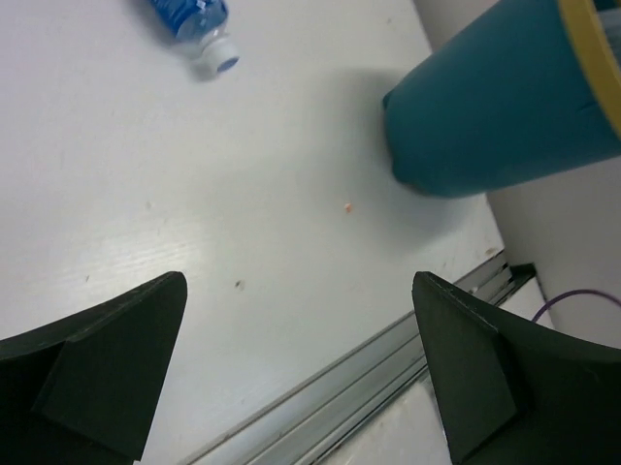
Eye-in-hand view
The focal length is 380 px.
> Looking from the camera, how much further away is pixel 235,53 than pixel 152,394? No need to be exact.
approximately 25 cm
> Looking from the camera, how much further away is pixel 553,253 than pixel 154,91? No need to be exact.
approximately 34 cm
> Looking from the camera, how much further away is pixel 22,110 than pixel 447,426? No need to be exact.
approximately 17 cm
